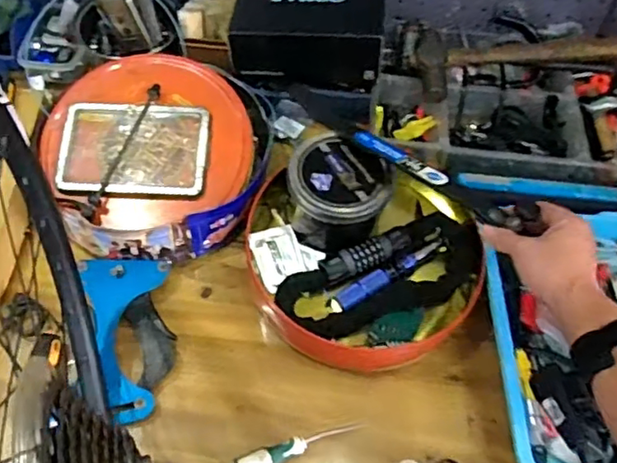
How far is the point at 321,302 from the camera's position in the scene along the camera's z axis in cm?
72.5

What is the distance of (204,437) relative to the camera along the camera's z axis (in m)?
0.655

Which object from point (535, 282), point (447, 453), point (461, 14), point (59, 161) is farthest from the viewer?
point (461, 14)

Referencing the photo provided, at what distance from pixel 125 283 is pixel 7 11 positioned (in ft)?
1.696

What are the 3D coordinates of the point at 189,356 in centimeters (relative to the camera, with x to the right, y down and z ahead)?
(-14.2, 14.5, 68.7)

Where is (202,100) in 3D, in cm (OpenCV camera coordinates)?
(-14.3, -17.3, 76.5)

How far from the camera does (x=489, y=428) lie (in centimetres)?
69.6

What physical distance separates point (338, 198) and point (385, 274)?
11.1 centimetres

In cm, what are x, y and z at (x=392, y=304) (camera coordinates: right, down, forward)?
(9.5, 8.5, 71.6)

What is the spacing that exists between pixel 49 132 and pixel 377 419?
1.773 ft

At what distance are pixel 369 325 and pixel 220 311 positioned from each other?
17.9 cm

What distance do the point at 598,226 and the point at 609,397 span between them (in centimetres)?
42.7

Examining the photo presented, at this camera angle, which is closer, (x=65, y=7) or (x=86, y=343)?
(x=86, y=343)

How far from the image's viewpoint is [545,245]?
55.5 centimetres

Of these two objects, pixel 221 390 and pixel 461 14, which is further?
pixel 461 14

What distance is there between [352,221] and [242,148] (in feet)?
0.566

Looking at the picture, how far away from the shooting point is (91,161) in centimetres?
73.8

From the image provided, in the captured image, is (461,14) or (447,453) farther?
(461,14)

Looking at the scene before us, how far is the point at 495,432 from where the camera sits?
2.267ft

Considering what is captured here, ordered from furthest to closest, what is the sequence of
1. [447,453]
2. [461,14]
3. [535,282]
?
1. [461,14]
2. [447,453]
3. [535,282]

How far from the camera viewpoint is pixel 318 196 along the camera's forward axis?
27.53 inches

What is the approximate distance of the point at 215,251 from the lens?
0.773 m

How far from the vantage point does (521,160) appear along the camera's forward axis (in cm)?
83.0
